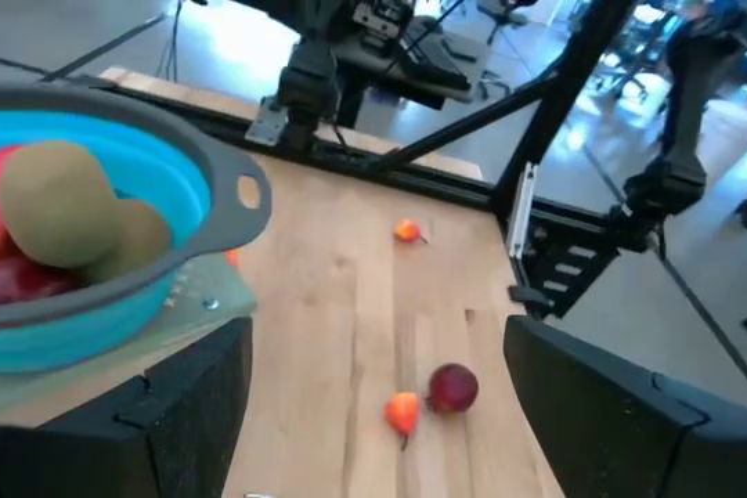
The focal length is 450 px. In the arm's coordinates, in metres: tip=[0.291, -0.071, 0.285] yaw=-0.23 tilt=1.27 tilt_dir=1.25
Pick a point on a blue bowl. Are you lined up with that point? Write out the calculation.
Blue bowl: at (35, 336)
Going straight down, the gripper lands: below the image
Offset right in the image ≈ -0.116 m
Offset up in the image ≈ 0.051 m
Image right, in the arm's axes = (cos(yaw), sin(yaw)) = (cos(-0.23), sin(-0.23)) = (0.974, -0.228)
Image up, in the arm's axes = (-sin(yaw), cos(yaw)) = (0.228, 0.974)
Move = offset right × image right + offset up × image up = -0.116 × (0.974, -0.228) + 0.051 × (0.228, 0.974) = (-0.101, 0.076) m
Goal = tip + move = (0.291, -0.071) + (-0.101, 0.076) = (0.190, 0.005) m
Distance to move = √((-0.101)² + 0.076²) = 0.126 m
Lined up (within 0.02 m)? 0.126 ≥ 0.02, so no
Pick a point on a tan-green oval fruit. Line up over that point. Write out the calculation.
Tan-green oval fruit: at (57, 198)
Going straight down, the gripper lands: below the image
Offset right in the image ≈ -0.121 m
Offset up in the image ≈ 0.090 m
Image right, in the arm's axes = (cos(yaw), sin(yaw)) = (cos(-0.23), sin(-0.23)) = (0.974, -0.228)
Image up, in the arm's axes = (-sin(yaw), cos(yaw)) = (0.228, 0.974)
Move = offset right × image right + offset up × image up = -0.121 × (0.974, -0.228) + 0.090 × (0.228, 0.974) = (-0.097, 0.115) m
Goal = tip + move = (0.291, -0.071) + (-0.097, 0.115) = (0.194, 0.044) m
Distance to move = √((-0.097)² + 0.115²) = 0.150 m
Lined up before the move (within 0.02 m)? 0.150 ≥ 0.02, so no
